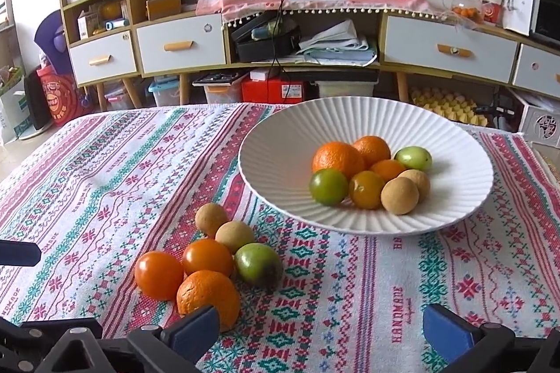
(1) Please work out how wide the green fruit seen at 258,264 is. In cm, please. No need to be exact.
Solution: Around 3 cm.
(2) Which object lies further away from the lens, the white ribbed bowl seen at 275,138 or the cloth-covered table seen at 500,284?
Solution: The white ribbed bowl.
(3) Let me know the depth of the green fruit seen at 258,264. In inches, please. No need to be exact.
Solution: Around 8 in.
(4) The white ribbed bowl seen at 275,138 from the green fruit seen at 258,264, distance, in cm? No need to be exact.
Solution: Around 14 cm.
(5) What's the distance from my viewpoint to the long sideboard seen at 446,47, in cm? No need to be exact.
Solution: Around 93 cm.
